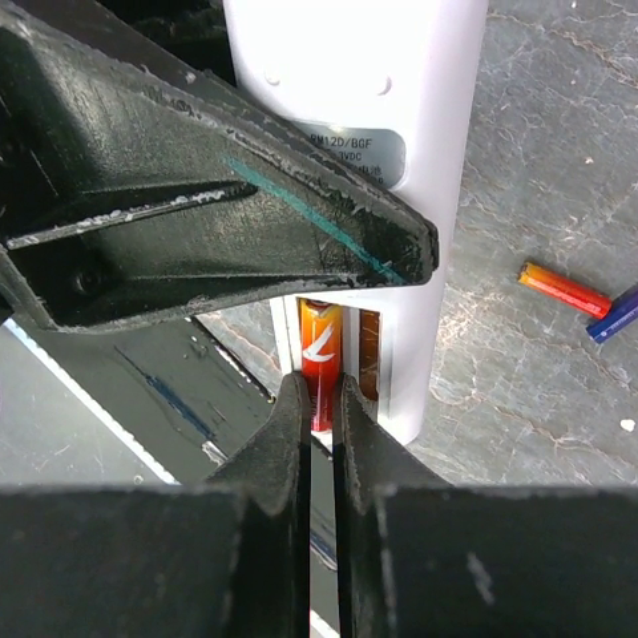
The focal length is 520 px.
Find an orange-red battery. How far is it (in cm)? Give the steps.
Position in the image: (322, 319)
Edge pixels: (302, 365), (340, 365)
Apparent size = 340 - 302 = 38 px
Physical size: about 1.0 cm
Depth = focal length * physical size / apparent size = 520 * 1.0 / 38 = 13.7 cm
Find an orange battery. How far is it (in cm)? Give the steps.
Position in the image: (581, 298)
Edge pixels: (521, 270), (609, 310)
Apparent size = sqrt((609 - 521)^2 + (310 - 270)^2) = 97 px
Physical size: about 4.4 cm
Depth = focal length * physical size / apparent size = 520 * 4.4 / 97 = 23.6 cm
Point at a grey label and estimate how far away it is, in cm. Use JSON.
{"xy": [375, 152], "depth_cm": 9.1}
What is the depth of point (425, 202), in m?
0.10
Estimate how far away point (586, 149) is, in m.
0.23
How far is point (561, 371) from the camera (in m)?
0.27
